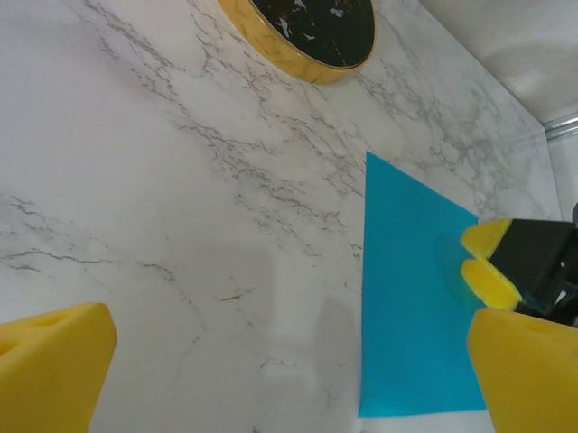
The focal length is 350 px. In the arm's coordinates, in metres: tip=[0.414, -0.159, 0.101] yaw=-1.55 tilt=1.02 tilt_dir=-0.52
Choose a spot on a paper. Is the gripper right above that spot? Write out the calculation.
Paper: pixel (420, 306)
Going straight down, the gripper lands at: (165, 322)
Error right in the picture ≈ 0.212 m
Error up in the picture ≈ 0.016 m
Picture right, in the arm's axes = (cos(yaw), sin(yaw)) = (cos(-1.55), sin(-1.55)) = (0.021, -1.000)
Picture up, in the arm's axes = (-sin(yaw), cos(yaw)) = (1.000, 0.021)
Move = error right × picture right + error up × picture up = 0.212 × (0.021, -1.000) + 0.016 × (1.000, 0.021) = (0.020, -0.212) m
Goal = tip + move = (0.414, -0.159) + (0.020, -0.212) = (0.434, -0.371) m
Distance to move = √(0.020² + (-0.212)²) = 0.213 m
Lined up (within 0.02 m)? 0.213 ≥ 0.02, so no
